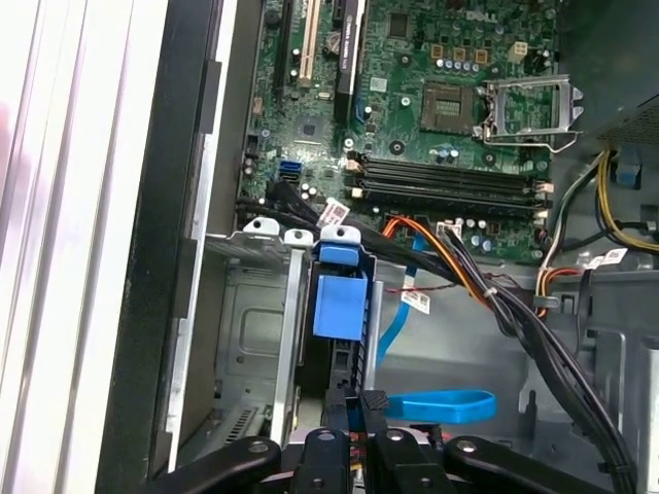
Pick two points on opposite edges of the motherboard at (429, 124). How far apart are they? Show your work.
True size: about 21.8 cm
Opposite edges: (252, 113), (529, 131)
Size in pixels = sqrt((529 - 252)^2 + (131 - 113)^2) = 278 px
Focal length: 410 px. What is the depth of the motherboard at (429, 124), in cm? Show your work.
Distance = focal length * true size / size in pixels = 410 * 21.8 / 278 = 32.2 cm
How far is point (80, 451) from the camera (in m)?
0.315
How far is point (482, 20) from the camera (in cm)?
33.7
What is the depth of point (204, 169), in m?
0.168
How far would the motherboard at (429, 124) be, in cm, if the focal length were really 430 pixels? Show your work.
Distance = focal length * true size / size in pixels = 430 * 21.8 / 278 = 33.7 cm
